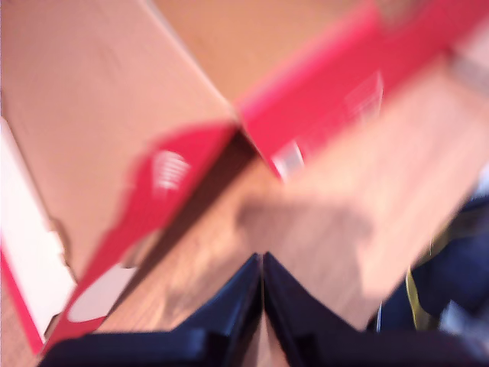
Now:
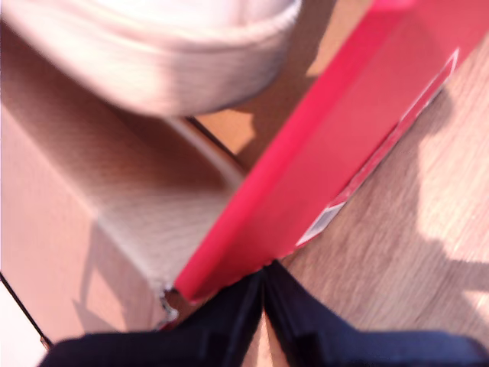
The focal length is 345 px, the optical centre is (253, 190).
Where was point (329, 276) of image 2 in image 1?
[265, 211]
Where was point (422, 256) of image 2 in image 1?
[326, 202]
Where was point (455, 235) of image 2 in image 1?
[347, 191]
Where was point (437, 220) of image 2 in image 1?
[338, 181]
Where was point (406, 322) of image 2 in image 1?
[309, 243]
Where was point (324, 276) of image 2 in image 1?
[262, 211]
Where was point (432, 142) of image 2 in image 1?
[343, 135]
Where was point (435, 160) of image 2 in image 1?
[343, 146]
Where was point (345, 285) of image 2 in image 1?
[275, 217]
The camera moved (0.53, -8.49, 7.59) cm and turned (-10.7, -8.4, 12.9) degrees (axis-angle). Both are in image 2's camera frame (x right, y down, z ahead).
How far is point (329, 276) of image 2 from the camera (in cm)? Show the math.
In image 1: (265, 211)
Lens distortion: small
With the camera's turn undone = (265, 211) rotated by (10.7, 8.4, -12.9) degrees = (313, 137)
Shift in y = 137 − 276 = -139 px
Pixels from centre = 137 − 190 = -53 px
Depth = (focal length × move down − pixels from centre × move ahead) ÷ shift = (345 × (-8.49) − (-53) × 7.59) ÷ (-139) = (-2929.05 − (-402.27)) ÷ (-139) = -2526.78 ÷ (-139) = 18.2 cm
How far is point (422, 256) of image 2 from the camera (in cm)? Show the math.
In image 1: (326, 202)
Lens distortion: small
With the camera's turn undone = (326, 202) rotated by (10.7, 8.4, -12.9) degrees = (376, 113)
Shift in y = 113 − 256 = -143 px
Pixels from centre = 113 − 190 = -77 px
Depth = (focal length × move down − pixels from centre × move ahead) ÷ shift = (345 × (-8.49) − (-77) × 7.59) ÷ (-143) = (-2929.05 − (-584.43)) ÷ (-143) = -2344.62 ÷ (-143) = 16.4 cm
